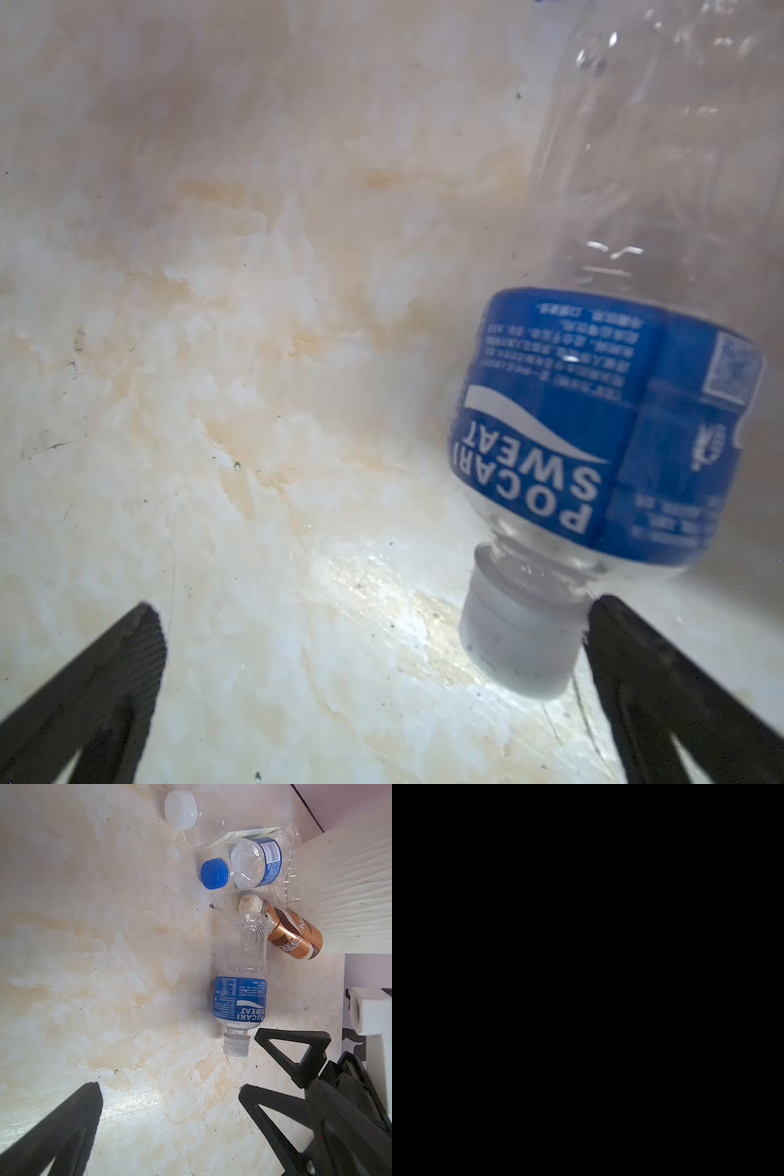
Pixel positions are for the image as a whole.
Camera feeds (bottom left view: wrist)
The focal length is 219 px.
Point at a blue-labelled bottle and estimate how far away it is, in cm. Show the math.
Location: (240, 987)
Edge pixels: (214, 983), (266, 984)
Size in pixels = sqrt((266 - 214)^2 + (984 - 983)^2) = 52 px
Physical size: about 6.1 cm
Depth = focal length * physical size / size in pixels = 219 * 6.1 / 52 = 25.7 cm
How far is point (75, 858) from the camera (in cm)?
18.0
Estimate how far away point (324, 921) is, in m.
0.384
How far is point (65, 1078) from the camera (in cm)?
17.6
